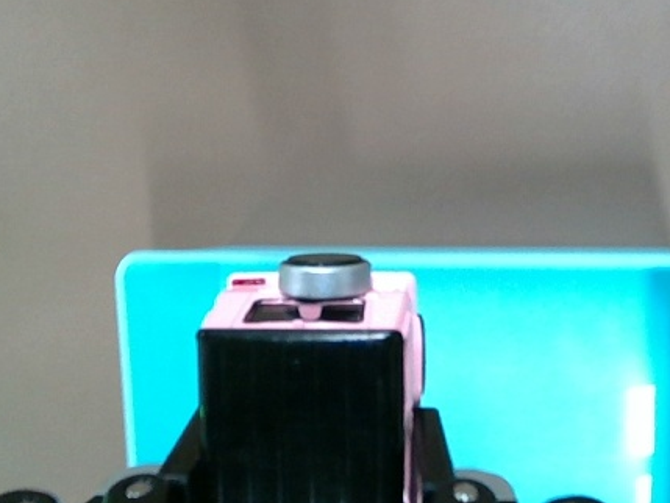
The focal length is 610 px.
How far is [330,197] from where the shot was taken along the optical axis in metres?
0.393

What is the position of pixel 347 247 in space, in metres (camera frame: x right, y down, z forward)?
(0.008, -0.003, 0.393)

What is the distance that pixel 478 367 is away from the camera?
1.246 feet

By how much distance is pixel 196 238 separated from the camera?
42.3cm

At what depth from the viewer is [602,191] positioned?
13.74 inches

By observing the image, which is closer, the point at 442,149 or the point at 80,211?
the point at 442,149

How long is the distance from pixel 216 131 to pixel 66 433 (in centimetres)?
25.8

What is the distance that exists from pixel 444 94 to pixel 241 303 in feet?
0.876

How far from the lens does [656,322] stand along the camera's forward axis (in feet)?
1.143

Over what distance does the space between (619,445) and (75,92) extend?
0.433 metres

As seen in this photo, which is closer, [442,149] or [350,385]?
[350,385]

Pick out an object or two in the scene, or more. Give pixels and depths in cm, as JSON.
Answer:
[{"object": "pink jeep toy", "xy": [311, 306], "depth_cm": 13.6}, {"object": "bin", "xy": [561, 374], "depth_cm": 36.7}]

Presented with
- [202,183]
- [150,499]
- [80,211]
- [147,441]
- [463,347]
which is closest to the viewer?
[150,499]

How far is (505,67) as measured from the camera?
13.96 inches

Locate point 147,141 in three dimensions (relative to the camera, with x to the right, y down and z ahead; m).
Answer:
(-0.130, -0.077, 0.424)

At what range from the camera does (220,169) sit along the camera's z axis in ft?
1.350

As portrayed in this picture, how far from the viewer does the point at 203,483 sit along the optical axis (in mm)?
133

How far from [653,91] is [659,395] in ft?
0.588
